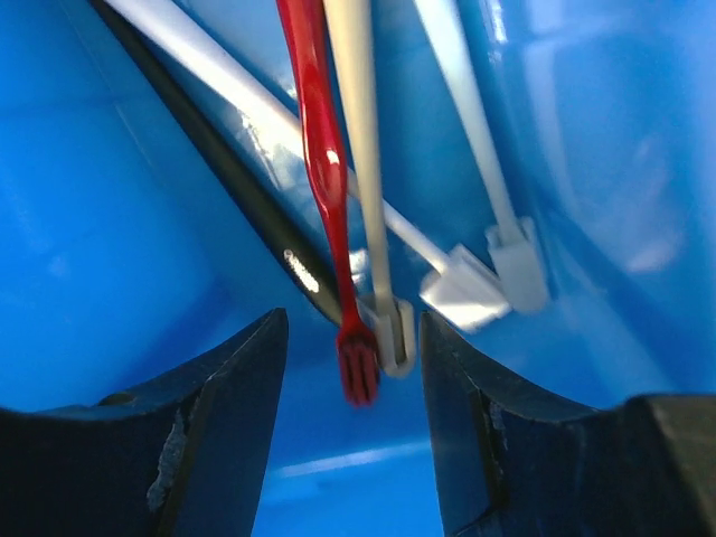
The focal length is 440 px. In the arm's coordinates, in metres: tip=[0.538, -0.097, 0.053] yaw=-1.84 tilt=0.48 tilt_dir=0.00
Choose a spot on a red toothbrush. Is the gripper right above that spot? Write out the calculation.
Red toothbrush: pixel (319, 157)
Spot straight below the gripper: (356, 304)
Offset right in the image ≈ -0.011 m
Offset up in the image ≈ 0.053 m
Image right, in the arm's axes = (cos(yaw), sin(yaw)) = (cos(-1.84), sin(-1.84)) = (-0.266, -0.964)
Image up, in the arm's axes = (-sin(yaw), cos(yaw)) = (0.964, -0.266)
Move = offset right × image right + offset up × image up = -0.011 × (-0.266, -0.964) + 0.053 × (0.964, -0.266) = (0.054, -0.003) m
New position = tip + move = (0.538, -0.097) + (0.054, -0.003) = (0.592, -0.100) m
Length of the move = √(0.054² + (-0.003)²) = 0.054 m
Lined up (within 0.02 m)? 0.054 ≥ 0.02, so no
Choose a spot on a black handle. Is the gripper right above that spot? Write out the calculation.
Black handle: pixel (225, 168)
Spot straight below the gripper: (356, 304)
Offset right in the image ≈ -0.050 m
Offset up in the image ≈ 0.045 m
Image right, in the arm's axes = (cos(yaw), sin(yaw)) = (cos(-1.84), sin(-1.84)) = (-0.266, -0.964)
Image up, in the arm's axes = (-sin(yaw), cos(yaw)) = (0.964, -0.266)
Move = offset right × image right + offset up × image up = -0.050 × (-0.266, -0.964) + 0.045 × (0.964, -0.266) = (0.057, 0.036) m
New position = tip + move = (0.538, -0.097) + (0.057, 0.036) = (0.595, -0.061) m
Length of the move = √(0.057² + 0.036²) = 0.067 m
Lined up (within 0.02 m)? 0.067 ≥ 0.02, so no
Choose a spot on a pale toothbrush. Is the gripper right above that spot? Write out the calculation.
Pale toothbrush: pixel (356, 134)
Spot straight below the gripper: (356, 304)
Offset right in the image ≈ 0.001 m
Offset up in the image ≈ 0.059 m
Image right, in the arm's axes = (cos(yaw), sin(yaw)) = (cos(-1.84), sin(-1.84)) = (-0.266, -0.964)
Image up, in the arm's axes = (-sin(yaw), cos(yaw)) = (0.964, -0.266)
Move = offset right × image right + offset up × image up = 0.001 × (-0.266, -0.964) + 0.059 × (0.964, -0.266) = (0.057, -0.017) m
New position = tip + move = (0.538, -0.097) + (0.057, -0.017) = (0.595, -0.114) m
Length of the move = √(0.057² + (-0.017)²) = 0.059 m
Lined up (within 0.02 m)? 0.059 ≥ 0.02, so no
